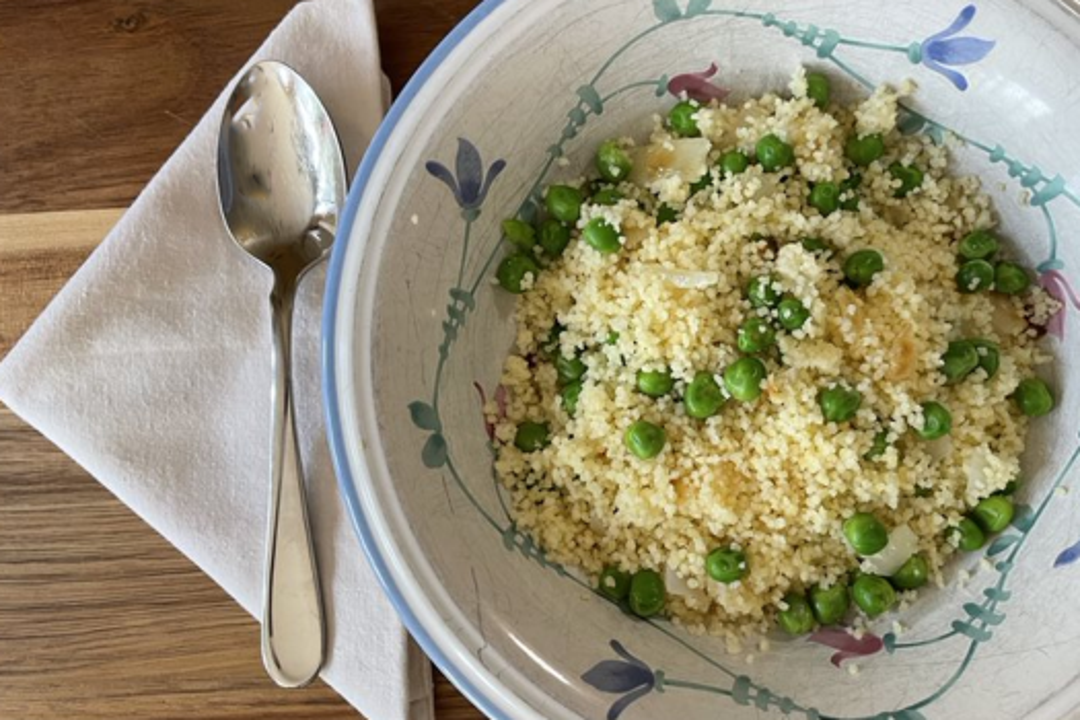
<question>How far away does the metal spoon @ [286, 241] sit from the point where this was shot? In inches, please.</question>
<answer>The depth is 17.8 inches.</answer>
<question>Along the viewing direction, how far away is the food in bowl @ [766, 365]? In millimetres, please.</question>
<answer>416 millimetres, roughly.</answer>
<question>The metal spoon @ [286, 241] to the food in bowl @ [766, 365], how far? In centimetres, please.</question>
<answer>Around 14.1 centimetres, point to point.</answer>
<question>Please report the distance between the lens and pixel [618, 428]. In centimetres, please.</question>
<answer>Estimated at 41.6 centimetres.</answer>
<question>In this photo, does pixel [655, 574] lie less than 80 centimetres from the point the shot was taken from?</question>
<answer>Yes.</answer>
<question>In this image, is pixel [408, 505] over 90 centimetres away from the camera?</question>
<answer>No.</answer>
